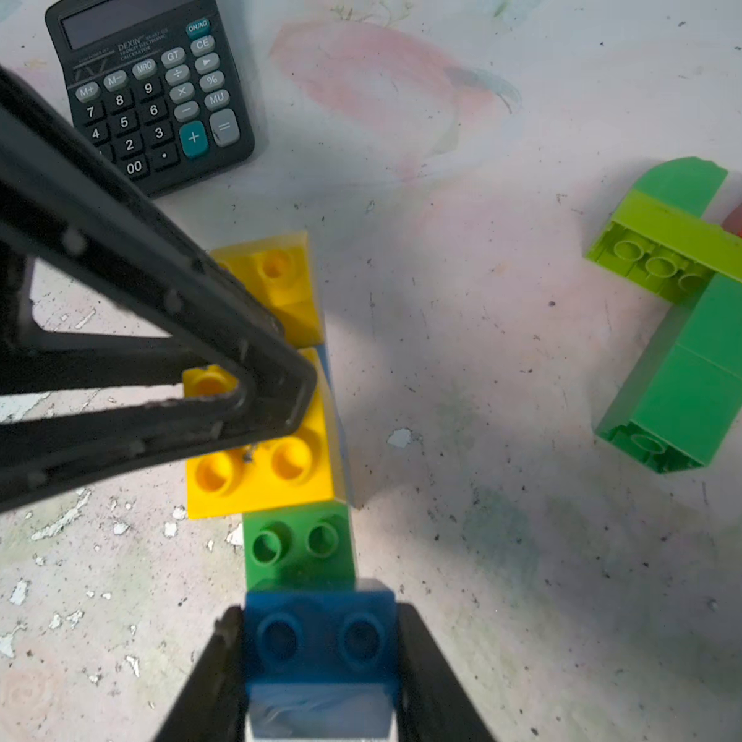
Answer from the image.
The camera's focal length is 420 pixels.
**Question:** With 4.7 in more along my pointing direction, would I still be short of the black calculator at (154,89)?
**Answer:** yes

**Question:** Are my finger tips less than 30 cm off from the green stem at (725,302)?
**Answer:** yes

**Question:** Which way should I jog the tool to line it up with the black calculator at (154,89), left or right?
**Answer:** left

